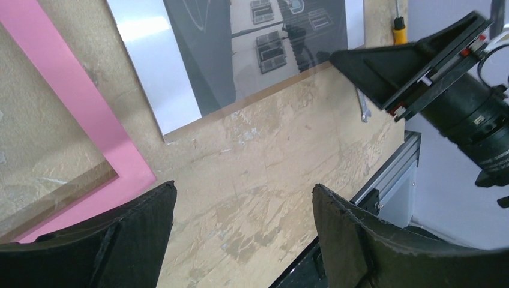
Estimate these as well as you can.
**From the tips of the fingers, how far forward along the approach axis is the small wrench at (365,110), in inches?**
approx. 9.2 in

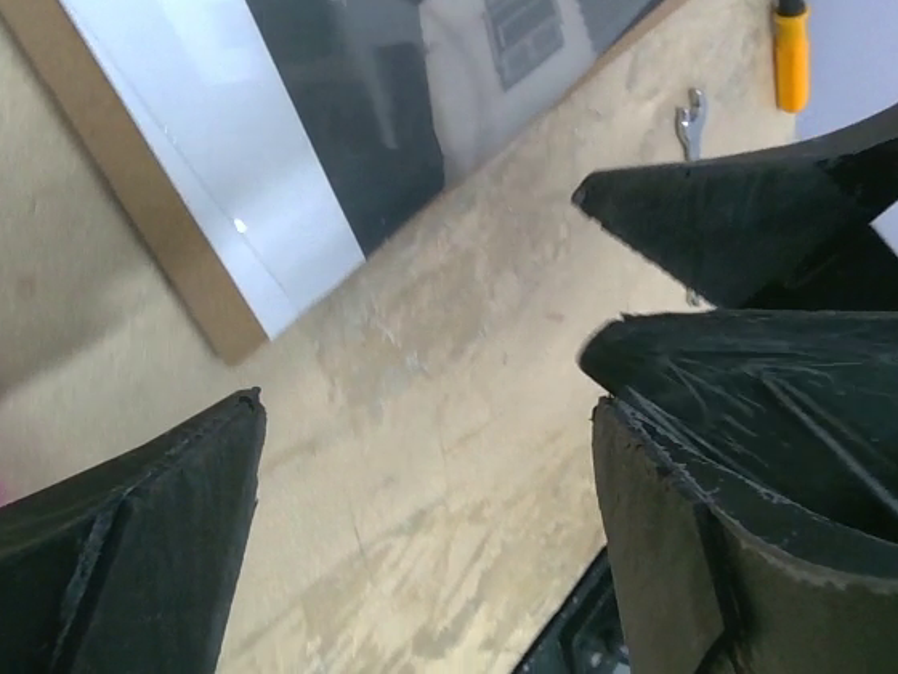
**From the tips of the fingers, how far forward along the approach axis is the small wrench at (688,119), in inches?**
approx. 8.4 in

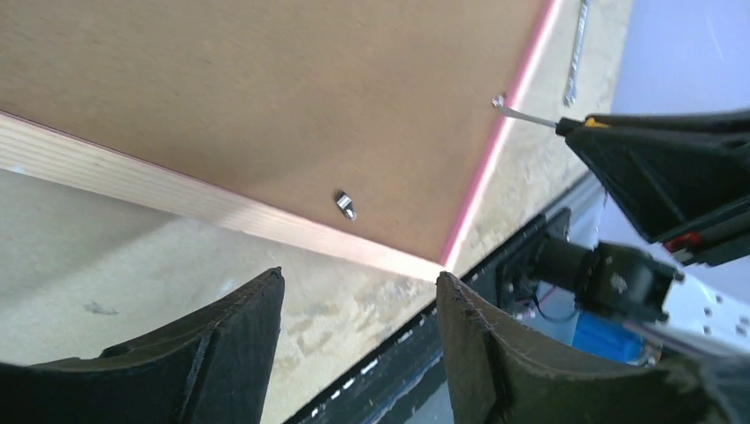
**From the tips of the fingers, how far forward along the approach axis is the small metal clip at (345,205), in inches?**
approx. 2.9 in

